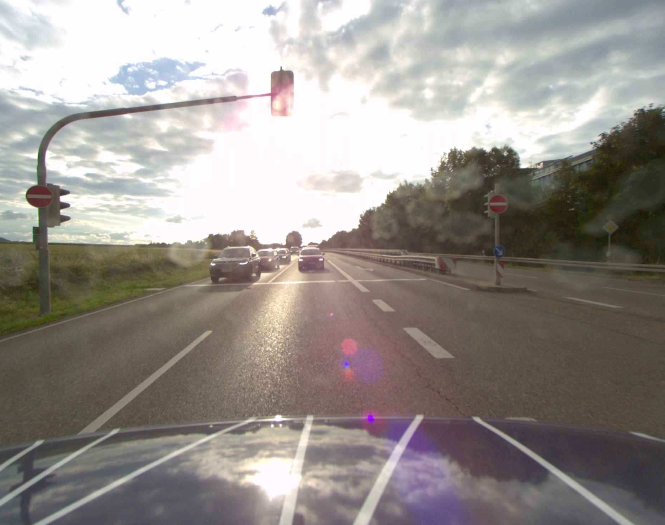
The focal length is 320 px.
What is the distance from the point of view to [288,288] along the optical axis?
509 inches

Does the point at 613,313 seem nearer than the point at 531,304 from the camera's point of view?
Yes

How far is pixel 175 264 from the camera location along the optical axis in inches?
940

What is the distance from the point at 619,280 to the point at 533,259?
11.8 metres

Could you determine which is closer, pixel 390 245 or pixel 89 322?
pixel 89 322

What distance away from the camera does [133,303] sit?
10.1 metres

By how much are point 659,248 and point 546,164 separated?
55.4 meters

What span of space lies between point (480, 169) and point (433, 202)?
8823mm

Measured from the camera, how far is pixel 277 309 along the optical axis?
8.63 metres

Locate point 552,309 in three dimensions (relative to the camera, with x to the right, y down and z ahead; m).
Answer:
(5.33, 1.14, 8.35)

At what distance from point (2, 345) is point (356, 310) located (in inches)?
288

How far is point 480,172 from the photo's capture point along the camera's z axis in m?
33.6

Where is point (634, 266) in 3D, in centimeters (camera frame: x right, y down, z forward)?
(1656, 19, 1906)

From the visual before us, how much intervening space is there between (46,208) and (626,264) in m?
26.4

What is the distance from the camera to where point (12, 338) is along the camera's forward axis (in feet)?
19.9

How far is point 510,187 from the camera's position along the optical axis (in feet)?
110

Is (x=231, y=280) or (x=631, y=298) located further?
(x=231, y=280)

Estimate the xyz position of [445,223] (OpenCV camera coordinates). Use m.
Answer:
(13.21, -4.67, 39.13)

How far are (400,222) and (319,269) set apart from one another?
39.0 meters

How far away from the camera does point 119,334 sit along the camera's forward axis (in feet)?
20.8

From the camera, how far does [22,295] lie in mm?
10407

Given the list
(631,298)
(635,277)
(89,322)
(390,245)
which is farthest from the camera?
(390,245)

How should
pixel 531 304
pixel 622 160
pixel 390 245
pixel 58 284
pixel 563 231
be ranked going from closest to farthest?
pixel 531 304 → pixel 58 284 → pixel 622 160 → pixel 563 231 → pixel 390 245
